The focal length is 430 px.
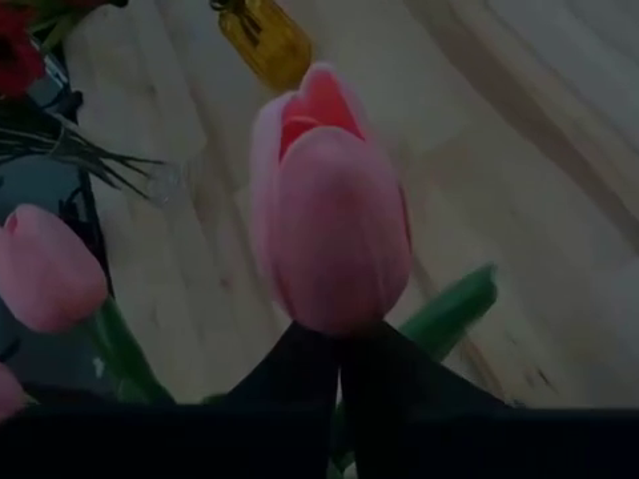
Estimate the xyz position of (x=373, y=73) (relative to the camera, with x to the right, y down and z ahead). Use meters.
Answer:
(0.051, -0.158, 0.416)

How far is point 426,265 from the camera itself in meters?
0.354

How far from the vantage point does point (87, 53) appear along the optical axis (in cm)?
65.9

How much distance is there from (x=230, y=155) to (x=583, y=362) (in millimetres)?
371

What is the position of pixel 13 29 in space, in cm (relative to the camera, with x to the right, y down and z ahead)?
(-10.7, -7.4, 14.5)

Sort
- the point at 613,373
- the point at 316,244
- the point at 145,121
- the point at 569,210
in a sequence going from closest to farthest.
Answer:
the point at 316,244, the point at 613,373, the point at 569,210, the point at 145,121

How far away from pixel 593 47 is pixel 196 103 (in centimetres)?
40.0

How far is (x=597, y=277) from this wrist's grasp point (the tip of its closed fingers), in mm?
266

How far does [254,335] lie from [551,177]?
283mm

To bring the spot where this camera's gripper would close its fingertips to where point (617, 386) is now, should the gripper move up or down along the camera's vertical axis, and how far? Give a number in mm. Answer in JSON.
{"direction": "down", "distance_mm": 75}

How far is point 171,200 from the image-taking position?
50.1 centimetres

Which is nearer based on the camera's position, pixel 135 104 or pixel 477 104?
pixel 477 104

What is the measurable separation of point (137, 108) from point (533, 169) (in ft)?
1.589

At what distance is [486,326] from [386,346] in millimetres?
274

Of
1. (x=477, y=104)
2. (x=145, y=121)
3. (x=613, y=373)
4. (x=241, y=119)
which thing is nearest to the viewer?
(x=613, y=373)

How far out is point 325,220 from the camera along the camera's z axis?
0.077m

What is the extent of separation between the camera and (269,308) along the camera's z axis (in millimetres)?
410

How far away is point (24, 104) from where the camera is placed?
0.340 m

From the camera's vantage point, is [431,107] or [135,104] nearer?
[431,107]

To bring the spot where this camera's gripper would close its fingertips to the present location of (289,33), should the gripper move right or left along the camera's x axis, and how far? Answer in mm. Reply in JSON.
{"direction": "left", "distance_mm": 34}

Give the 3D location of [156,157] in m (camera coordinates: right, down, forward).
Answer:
(-0.204, -0.102, 0.530)

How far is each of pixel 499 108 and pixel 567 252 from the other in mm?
126

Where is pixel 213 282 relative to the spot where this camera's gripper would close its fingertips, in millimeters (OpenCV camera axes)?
(-115, 26, 336)

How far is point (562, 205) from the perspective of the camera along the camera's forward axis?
32.1cm

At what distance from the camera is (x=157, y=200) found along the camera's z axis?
20.12 inches

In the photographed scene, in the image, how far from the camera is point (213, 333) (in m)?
0.432

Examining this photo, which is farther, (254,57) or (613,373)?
(254,57)
